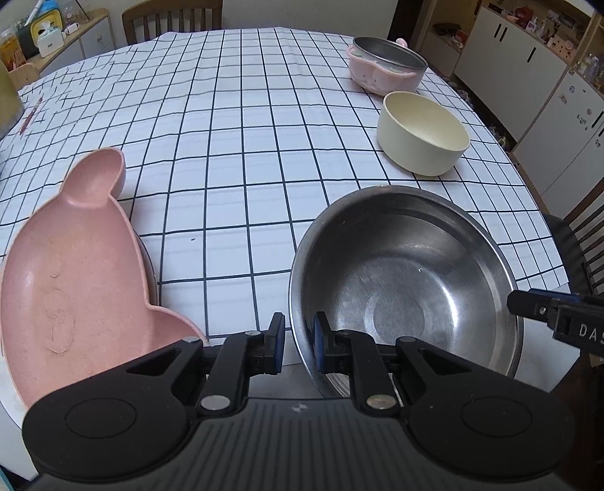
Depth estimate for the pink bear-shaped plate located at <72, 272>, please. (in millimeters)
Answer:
175
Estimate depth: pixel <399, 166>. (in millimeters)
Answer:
302
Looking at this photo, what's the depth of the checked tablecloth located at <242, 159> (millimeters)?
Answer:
279
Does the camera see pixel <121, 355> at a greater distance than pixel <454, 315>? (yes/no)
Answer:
No
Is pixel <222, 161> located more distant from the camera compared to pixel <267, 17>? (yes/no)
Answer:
No
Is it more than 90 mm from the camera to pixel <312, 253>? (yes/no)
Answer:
Yes
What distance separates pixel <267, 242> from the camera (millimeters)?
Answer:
235
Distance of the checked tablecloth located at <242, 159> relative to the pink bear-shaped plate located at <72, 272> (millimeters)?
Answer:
198
